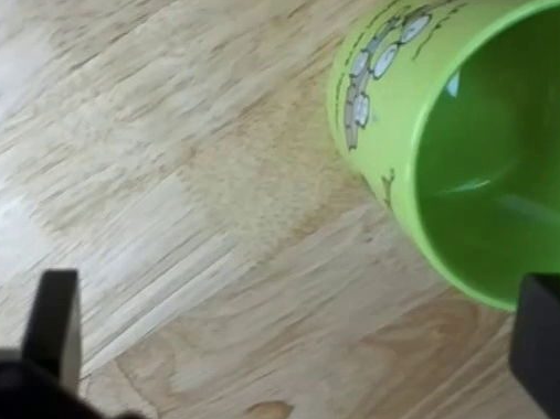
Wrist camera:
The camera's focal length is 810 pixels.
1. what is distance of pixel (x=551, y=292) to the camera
15.6 cm
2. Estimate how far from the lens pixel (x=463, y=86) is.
30.1 cm
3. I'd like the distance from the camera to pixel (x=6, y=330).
30.9 cm
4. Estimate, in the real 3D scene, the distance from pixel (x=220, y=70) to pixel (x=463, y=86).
8.6 cm
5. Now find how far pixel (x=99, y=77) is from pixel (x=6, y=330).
10.8 cm
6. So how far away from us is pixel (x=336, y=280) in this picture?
32.5 cm
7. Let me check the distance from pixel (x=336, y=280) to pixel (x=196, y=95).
9.3 cm
